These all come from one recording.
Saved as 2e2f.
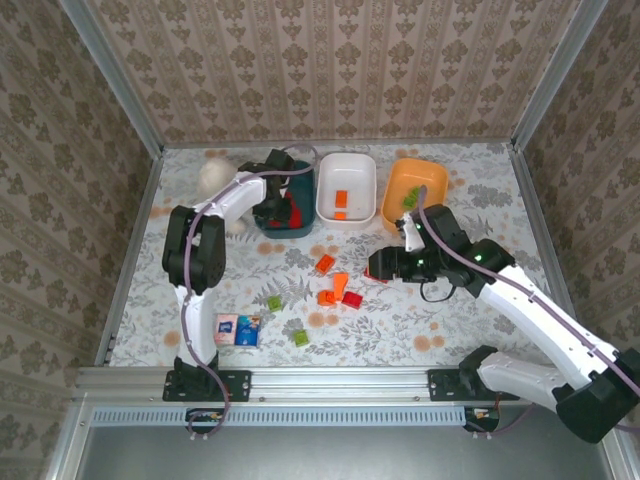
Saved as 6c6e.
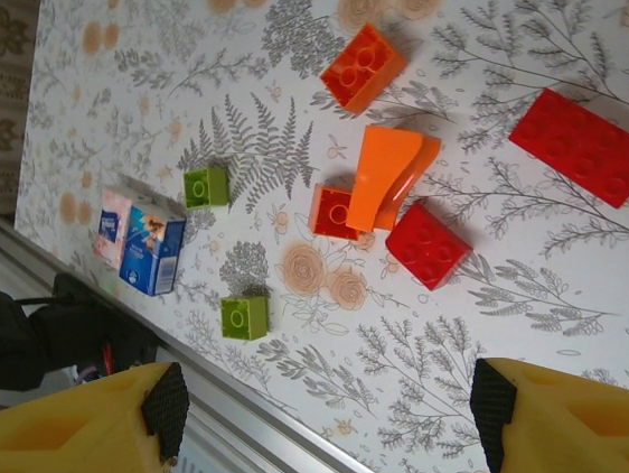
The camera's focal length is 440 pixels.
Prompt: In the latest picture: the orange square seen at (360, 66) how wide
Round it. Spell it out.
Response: five centimetres

